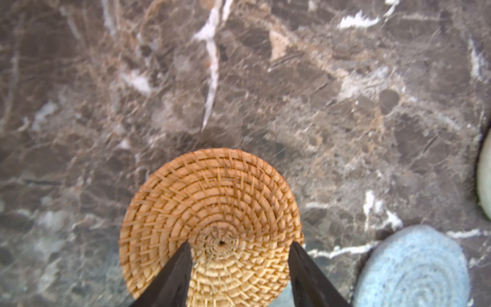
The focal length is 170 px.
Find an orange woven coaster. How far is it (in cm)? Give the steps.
Location: (217, 199)
Edge pixels: (121, 227), (301, 227)
Span in the image = 301 − 121 = 180 px
Actual span ≈ 9.9 cm
Depth = focal length × actual span / span in the image = 170 × 9.9 / 180 = 9.3 cm
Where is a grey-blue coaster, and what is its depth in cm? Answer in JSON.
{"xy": [415, 273], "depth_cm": 12.8}
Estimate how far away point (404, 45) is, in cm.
11.5
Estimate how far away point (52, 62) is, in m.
0.08
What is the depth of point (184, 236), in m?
0.10
